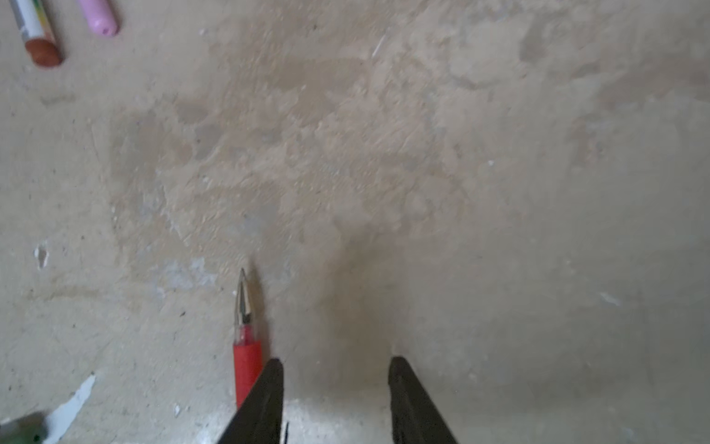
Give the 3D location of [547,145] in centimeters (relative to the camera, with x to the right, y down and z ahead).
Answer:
(7.6, -2.9, 12.8)

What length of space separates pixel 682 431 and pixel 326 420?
0.429ft

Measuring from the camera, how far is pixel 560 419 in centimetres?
12.7

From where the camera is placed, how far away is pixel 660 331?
128mm

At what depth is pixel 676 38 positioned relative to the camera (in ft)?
0.424

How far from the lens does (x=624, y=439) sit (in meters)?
0.127

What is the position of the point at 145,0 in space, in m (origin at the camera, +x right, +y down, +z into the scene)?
(-0.094, -0.092, 0.126)

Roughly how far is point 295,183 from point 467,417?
4.23 inches

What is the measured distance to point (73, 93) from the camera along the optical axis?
125 millimetres

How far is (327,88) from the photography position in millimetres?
127

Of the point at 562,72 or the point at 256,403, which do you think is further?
the point at 562,72

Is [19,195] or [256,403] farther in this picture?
[19,195]

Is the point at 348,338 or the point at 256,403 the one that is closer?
the point at 256,403

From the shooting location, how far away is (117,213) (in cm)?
12.5

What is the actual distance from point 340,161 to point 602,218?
0.340ft

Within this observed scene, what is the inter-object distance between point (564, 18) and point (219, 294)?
176 mm

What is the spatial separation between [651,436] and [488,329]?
0.067 m

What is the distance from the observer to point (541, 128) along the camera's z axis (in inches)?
5.04

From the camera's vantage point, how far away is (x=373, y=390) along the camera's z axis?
126mm

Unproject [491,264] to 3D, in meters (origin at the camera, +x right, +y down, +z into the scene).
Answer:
(0.053, 0.015, 0.127)
